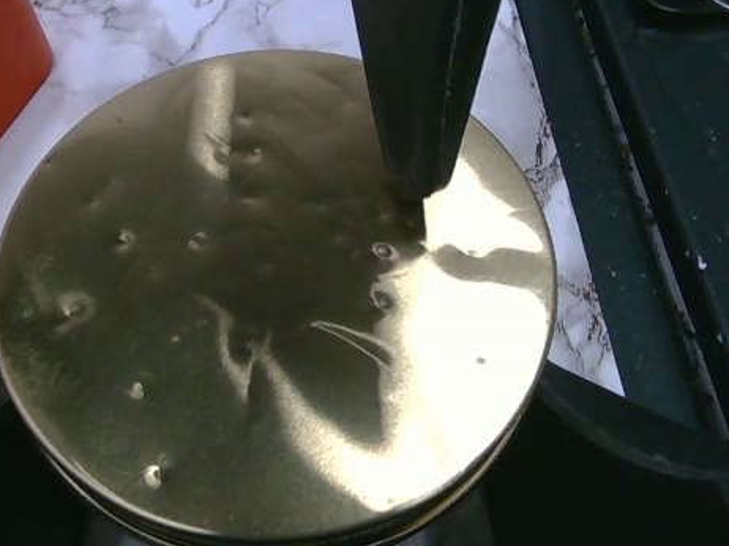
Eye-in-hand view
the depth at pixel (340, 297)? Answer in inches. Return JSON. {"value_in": 3.3}
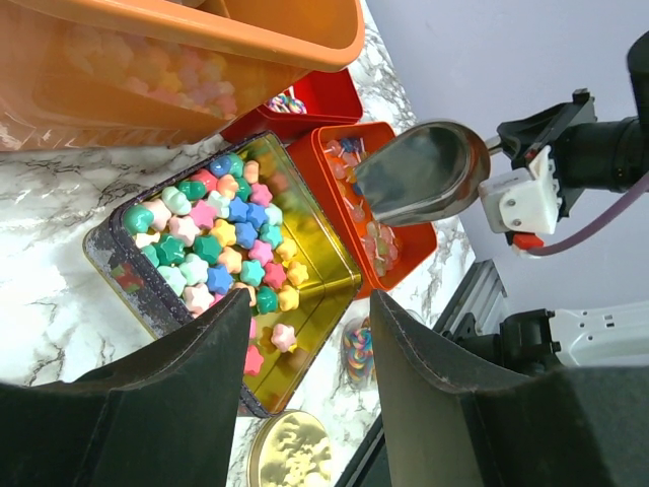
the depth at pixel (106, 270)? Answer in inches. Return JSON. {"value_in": 9.9}
